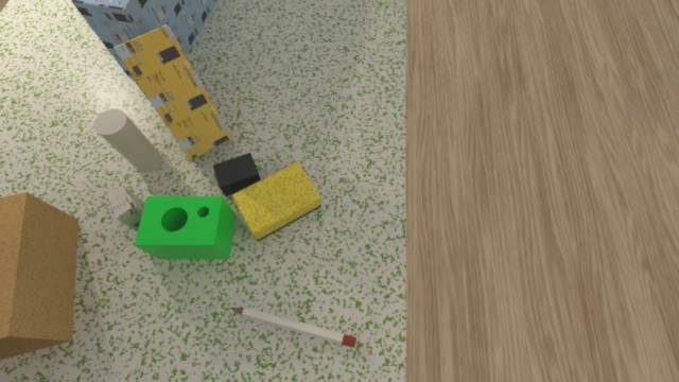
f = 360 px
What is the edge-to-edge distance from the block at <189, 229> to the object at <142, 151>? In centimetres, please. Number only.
7.0
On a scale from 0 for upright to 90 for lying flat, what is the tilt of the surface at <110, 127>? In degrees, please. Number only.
88
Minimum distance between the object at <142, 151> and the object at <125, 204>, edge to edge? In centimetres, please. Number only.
4.6
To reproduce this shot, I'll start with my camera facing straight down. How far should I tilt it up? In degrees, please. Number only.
26
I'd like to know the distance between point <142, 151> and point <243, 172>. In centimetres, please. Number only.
12.3
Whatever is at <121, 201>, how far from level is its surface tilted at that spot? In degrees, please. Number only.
0
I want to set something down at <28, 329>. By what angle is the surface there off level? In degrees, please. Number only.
90
